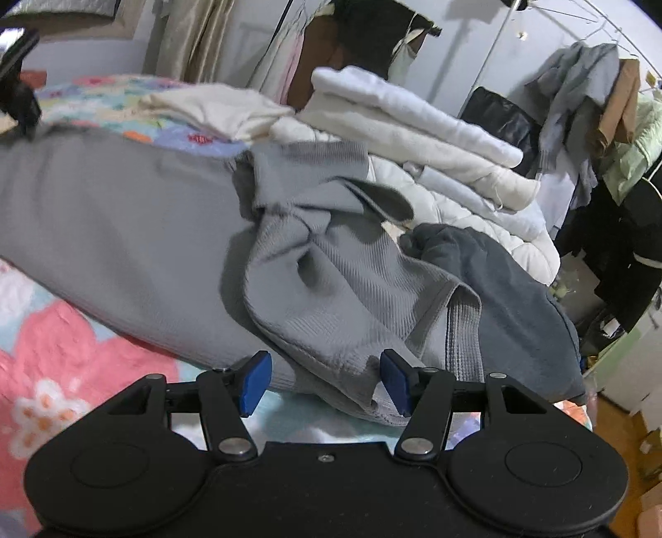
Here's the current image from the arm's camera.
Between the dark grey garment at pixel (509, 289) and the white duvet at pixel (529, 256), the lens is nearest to the dark grey garment.
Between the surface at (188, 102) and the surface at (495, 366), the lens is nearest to the surface at (495, 366).
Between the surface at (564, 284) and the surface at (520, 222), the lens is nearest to the surface at (520, 222).
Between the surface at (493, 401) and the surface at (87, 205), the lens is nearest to the surface at (493, 401).
